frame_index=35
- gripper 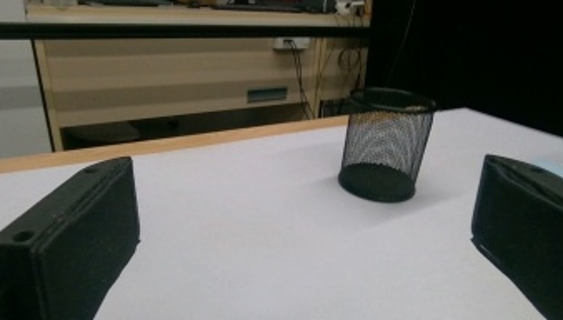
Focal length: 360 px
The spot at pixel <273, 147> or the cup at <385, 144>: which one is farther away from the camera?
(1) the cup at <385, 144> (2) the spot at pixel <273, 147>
2

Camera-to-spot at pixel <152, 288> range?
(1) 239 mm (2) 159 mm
1

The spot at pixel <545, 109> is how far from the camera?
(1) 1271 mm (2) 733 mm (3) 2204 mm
1

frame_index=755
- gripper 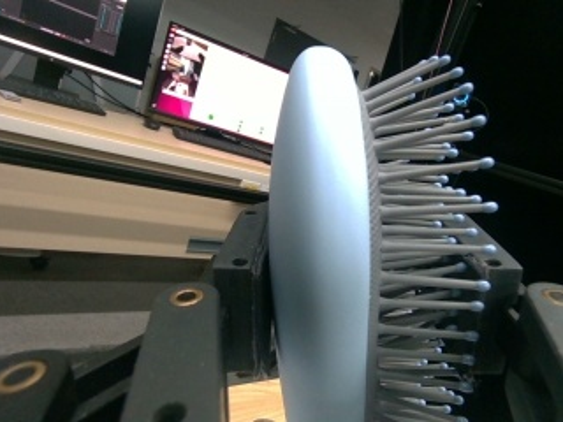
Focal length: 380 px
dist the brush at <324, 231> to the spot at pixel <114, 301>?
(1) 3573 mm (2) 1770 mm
2

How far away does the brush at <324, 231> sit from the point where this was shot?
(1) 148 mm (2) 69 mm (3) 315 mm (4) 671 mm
2

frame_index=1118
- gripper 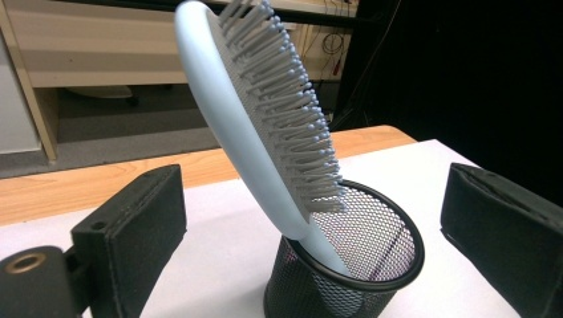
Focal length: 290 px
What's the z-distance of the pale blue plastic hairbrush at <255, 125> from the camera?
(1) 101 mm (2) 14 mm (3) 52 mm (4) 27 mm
1

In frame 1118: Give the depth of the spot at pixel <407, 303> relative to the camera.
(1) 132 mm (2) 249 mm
2

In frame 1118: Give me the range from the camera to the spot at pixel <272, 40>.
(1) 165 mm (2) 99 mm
2

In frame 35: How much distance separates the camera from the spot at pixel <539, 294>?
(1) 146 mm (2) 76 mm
2

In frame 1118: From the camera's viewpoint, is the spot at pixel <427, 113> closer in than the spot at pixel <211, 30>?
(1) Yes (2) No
2

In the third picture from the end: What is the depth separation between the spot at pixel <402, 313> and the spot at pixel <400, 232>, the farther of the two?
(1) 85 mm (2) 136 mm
1

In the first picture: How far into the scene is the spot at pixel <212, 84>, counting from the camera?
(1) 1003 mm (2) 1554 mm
2

